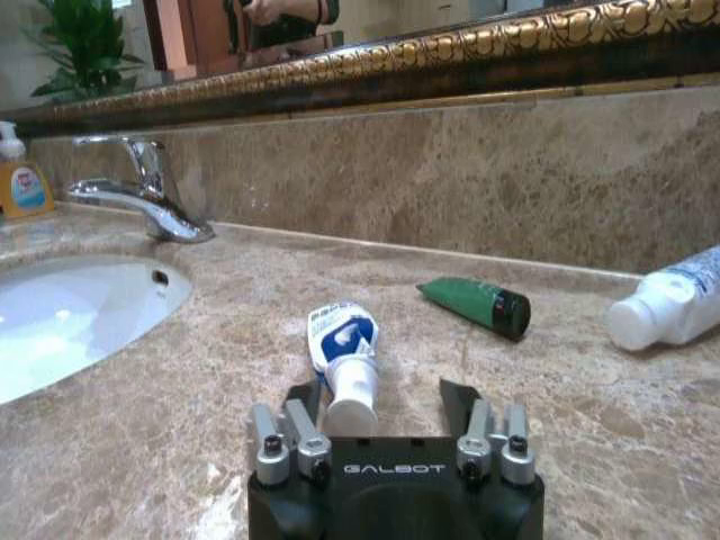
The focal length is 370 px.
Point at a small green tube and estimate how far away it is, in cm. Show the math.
Pixel: (474, 305)
Edge pixels: (433, 279), (529, 323)
Size in pixels = √((529 − 433)² + (323 − 279)²) = 106 px
Real size ≈ 9.0 cm
Distance from the camera = focal length × real size ÷ size in pixels = 370 × 9.0 ÷ 106 = 31.4 cm
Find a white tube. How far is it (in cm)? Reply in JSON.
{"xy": [673, 307], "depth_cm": 23.7}
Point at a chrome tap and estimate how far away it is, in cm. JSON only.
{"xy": [152, 197], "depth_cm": 54.6}
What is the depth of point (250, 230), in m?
0.592
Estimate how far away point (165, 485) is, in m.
0.190
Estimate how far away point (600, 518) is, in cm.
15.8
